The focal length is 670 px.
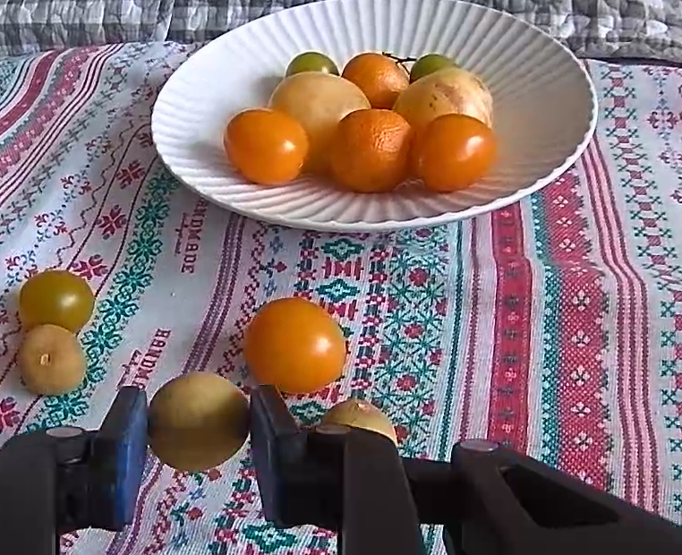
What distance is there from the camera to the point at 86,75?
16.03 inches

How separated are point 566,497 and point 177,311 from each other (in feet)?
0.70

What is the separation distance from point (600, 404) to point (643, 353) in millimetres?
28

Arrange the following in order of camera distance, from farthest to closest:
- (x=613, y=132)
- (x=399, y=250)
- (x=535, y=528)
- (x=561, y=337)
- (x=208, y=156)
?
(x=613, y=132) > (x=208, y=156) > (x=399, y=250) > (x=561, y=337) > (x=535, y=528)

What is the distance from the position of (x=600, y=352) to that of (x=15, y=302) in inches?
9.65

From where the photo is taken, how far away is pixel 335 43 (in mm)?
374

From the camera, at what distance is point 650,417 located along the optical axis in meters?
0.22

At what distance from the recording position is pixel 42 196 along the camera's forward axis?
31.8 centimetres

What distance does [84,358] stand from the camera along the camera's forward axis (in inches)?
9.52

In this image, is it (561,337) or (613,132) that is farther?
(613,132)

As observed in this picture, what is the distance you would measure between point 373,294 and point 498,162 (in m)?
0.08

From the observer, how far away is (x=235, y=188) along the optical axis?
0.896 feet

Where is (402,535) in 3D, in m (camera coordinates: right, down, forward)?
(0.008, 0.029, 0.073)

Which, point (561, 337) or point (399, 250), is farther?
point (399, 250)

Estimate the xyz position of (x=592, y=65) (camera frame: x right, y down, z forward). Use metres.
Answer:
(0.147, -0.115, 0.345)

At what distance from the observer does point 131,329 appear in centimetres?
26.5

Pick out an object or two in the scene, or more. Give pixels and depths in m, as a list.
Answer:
- orange tomato [294,345]: 0.226 m
- white plate [543,70]: 0.320 m
- small brown fruit [51,358]: 0.230 m
- yellow-green tomato [57,300]: 0.251 m

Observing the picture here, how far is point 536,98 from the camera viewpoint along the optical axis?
311mm
